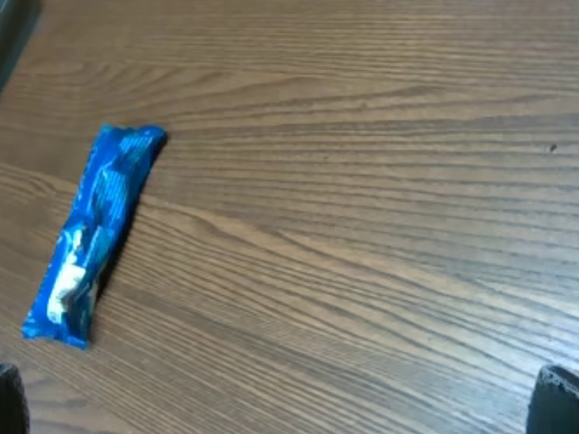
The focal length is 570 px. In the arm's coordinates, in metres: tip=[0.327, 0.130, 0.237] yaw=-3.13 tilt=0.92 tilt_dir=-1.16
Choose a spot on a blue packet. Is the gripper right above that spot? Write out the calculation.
Blue packet: at (126, 147)
Where the gripper would land: (488, 413)
Error right in the image ≈ -0.260 m
Error up in the image ≈ 0.208 m
Image right, in the arm's axes = (cos(yaw), sin(yaw)) = (cos(-3.13), sin(-3.13)) = (-1.000, -0.012)
Image up, in the arm's axes = (-sin(yaw), cos(yaw)) = (0.012, -1.000)
Move = error right · image right + error up · image up = -0.260 · (-1.000, -0.012) + 0.208 · (0.012, -1.000) = (0.262, -0.205) m
Goal = tip + move = (0.327, 0.130) + (0.262, -0.205) = (0.589, -0.075) m
Distance to move = √(0.262² + (-0.205)²) = 0.333 m
Lined up (within 0.02 m)? 0.333 ≥ 0.02, so no
